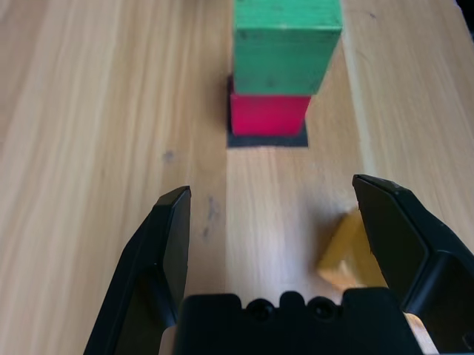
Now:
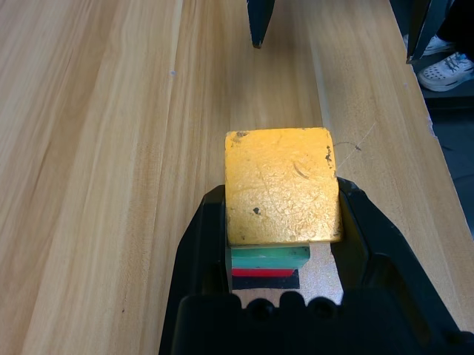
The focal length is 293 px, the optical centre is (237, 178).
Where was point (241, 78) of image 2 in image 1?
out of view
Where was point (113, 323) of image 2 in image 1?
[93, 183]
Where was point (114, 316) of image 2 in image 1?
[93, 176]
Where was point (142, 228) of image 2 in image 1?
[127, 88]
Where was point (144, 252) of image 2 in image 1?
[129, 112]
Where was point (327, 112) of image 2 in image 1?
out of view
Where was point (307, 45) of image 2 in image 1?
out of view
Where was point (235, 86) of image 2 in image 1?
out of view
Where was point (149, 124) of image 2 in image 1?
out of view
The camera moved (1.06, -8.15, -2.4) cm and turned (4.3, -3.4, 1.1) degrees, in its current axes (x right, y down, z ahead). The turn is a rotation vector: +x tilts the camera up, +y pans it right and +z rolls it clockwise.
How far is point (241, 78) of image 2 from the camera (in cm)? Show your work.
In image 1: out of view, so can't triangulate
Estimated depth: about 27.8 cm
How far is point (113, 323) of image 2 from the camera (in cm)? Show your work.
In image 1: (93, 183)
Lens distortion: small
With the camera's turn undone = (93, 183) rotated by (-4.3, 3.4, -1.1) degrees = (114, 207)
Shift in y = 207 - 323 = -116 px
Pixels from centre = 207 - 178 = 29 px
Depth = (focal length * move down - pixels from centre * move ahead) / shift = (293 * (-8.15) - 29 * (-2.4)) / (-116) = (-2387.95 - (-69.6)) / (-116) = -2318.35 / (-116) = 20.0 cm
